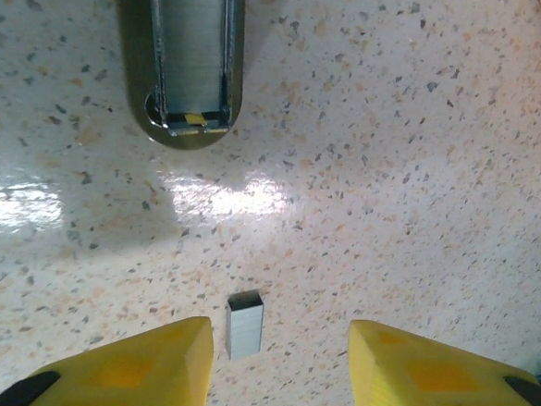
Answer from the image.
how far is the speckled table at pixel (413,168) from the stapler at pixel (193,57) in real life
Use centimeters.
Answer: 9.5 cm
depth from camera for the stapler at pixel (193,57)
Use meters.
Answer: Depth: 0.073 m.
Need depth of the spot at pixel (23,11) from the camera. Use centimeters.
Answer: Around 7.3 cm.
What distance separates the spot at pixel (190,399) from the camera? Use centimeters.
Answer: About 7.5 cm.
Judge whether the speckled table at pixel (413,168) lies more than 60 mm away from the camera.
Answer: Yes.
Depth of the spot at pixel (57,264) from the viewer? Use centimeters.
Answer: Its depth is about 10.2 cm.
